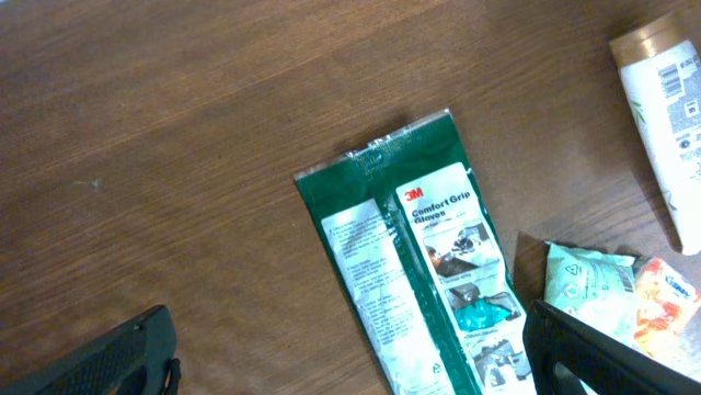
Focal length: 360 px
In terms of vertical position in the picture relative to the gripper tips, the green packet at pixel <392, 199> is further up.
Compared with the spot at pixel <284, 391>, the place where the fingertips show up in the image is higher.
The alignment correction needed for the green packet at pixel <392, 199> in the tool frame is 0.035 m to the right and 0.062 m down.
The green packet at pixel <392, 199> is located 0.213 m from the end effector's fingertips.
